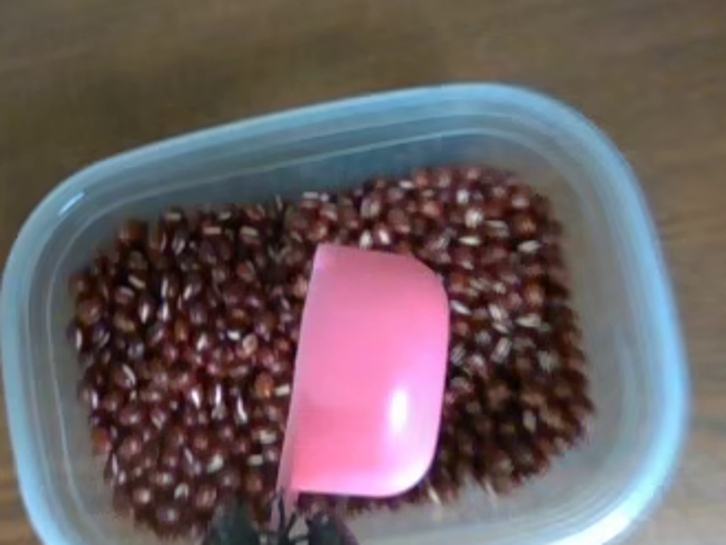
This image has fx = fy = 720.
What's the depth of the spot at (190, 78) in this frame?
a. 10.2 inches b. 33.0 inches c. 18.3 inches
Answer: a. 10.2 inches
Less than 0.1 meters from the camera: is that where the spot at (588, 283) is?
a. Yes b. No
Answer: b. No
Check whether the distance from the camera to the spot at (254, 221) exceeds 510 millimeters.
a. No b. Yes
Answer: a. No
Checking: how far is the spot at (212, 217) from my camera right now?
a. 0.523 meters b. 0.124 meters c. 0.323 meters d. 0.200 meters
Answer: d. 0.200 meters
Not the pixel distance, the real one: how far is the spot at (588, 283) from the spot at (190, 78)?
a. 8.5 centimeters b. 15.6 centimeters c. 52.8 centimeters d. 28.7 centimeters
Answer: b. 15.6 centimeters
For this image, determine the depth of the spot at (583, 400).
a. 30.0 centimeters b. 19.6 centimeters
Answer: b. 19.6 centimeters
